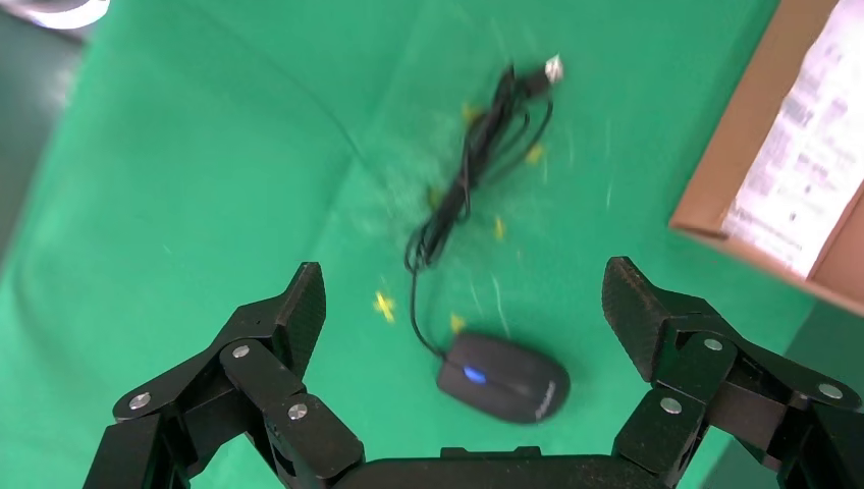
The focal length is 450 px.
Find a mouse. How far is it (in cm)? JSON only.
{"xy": [499, 376], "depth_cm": 32.6}
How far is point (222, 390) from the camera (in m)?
0.096
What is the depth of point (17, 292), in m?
0.252
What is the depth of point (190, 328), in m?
0.280
